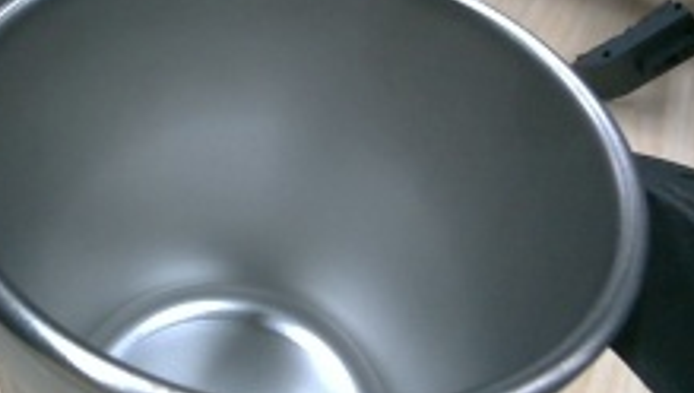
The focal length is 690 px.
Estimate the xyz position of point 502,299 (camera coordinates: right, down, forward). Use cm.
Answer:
(2.0, 1.4, 10.1)

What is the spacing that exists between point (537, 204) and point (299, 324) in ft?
0.18

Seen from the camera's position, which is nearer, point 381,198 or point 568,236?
point 568,236

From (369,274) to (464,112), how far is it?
36mm

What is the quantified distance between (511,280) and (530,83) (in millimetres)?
27

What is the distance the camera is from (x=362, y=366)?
0.417ft

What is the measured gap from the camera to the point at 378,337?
0.12 metres

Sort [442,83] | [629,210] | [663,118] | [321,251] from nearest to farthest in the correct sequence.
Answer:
[629,210] < [442,83] < [321,251] < [663,118]

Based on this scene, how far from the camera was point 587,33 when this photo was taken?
1.040 ft

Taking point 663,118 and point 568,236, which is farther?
point 663,118

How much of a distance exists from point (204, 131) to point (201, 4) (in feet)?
0.08

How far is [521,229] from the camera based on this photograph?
0.326ft

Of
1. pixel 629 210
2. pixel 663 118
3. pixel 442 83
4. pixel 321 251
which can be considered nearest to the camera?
pixel 629 210

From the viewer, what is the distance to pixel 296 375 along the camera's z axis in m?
0.13

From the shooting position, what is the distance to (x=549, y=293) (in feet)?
0.30

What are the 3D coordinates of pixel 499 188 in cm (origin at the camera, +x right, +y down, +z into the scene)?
(2.1, -0.1, 10.3)

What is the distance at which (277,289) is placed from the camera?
0.451ft

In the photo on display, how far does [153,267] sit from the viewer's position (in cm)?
12.9

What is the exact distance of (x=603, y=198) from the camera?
0.09 metres

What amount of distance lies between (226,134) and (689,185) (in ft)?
0.23

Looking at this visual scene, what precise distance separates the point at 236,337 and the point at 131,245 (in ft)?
0.09

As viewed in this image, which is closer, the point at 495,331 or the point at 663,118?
the point at 495,331

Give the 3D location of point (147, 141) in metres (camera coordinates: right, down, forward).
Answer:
(-0.035, -0.009, 0.115)
